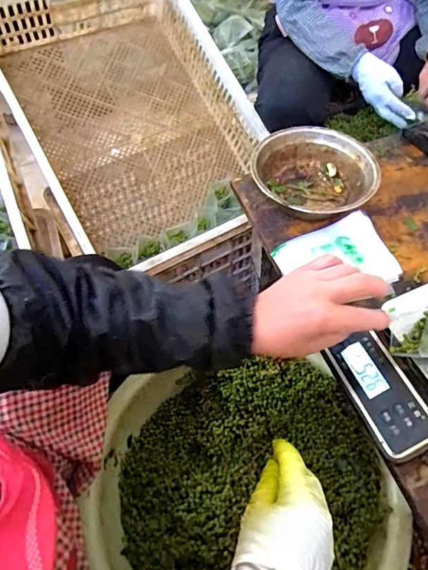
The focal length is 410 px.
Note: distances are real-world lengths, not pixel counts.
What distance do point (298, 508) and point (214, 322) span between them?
0.546 ft

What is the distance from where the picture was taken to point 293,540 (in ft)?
1.117

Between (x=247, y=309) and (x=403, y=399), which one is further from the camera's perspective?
(x=403, y=399)

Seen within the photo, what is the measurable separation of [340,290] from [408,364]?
0.506 ft

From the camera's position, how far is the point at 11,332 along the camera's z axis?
0.327 meters

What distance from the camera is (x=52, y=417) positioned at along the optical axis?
0.506m

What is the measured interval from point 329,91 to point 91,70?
577 millimetres

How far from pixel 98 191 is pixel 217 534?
0.692 metres

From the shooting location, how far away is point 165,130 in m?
0.988

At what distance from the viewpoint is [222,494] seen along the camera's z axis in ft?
1.857

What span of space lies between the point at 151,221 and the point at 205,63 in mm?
396

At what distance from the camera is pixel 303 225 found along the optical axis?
0.621m

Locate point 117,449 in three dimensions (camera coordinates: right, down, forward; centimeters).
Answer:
(-12.5, 21.5, 58.0)

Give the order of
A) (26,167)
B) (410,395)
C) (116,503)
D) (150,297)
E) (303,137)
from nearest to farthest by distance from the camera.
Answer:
1. (150,297)
2. (410,395)
3. (116,503)
4. (303,137)
5. (26,167)

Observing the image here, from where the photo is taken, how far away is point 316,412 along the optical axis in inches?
22.31

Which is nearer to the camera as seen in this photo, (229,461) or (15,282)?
(15,282)

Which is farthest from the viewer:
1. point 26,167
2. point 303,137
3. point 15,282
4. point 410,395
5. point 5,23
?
point 26,167

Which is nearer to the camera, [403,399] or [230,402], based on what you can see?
[403,399]

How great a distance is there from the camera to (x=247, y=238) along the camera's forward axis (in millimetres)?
886

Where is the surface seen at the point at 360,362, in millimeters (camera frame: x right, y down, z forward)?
(168, 87, 472)

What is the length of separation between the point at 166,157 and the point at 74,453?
26.69 inches

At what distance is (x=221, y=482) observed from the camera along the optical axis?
0.575 metres

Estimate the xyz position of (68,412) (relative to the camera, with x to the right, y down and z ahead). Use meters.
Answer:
(-0.171, 0.149, 0.520)
